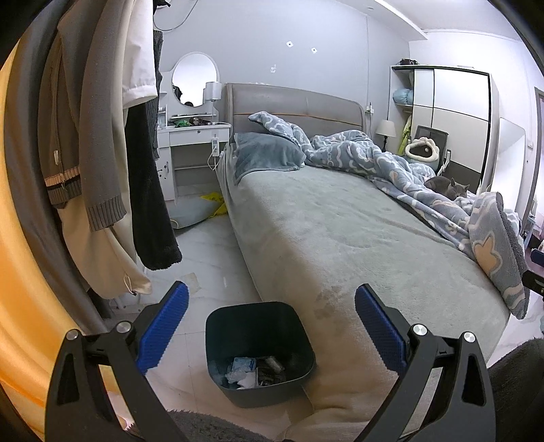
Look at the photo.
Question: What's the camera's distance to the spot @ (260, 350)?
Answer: Roughly 0.588 m

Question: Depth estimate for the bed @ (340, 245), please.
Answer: Roughly 0.467 m

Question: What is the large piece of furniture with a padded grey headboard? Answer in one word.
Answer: Bed

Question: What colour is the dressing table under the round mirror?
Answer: White

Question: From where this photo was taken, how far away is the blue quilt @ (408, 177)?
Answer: Roughly 0.782 m

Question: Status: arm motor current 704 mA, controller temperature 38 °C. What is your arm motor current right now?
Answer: 704 mA

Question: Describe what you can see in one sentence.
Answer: A bedroom with a bed and a rumpled patterned quilt, a dark open container on the floor, clothes hanging on the left, a white dressing table with a round mirror, and gripper fingers along the bottom edge.

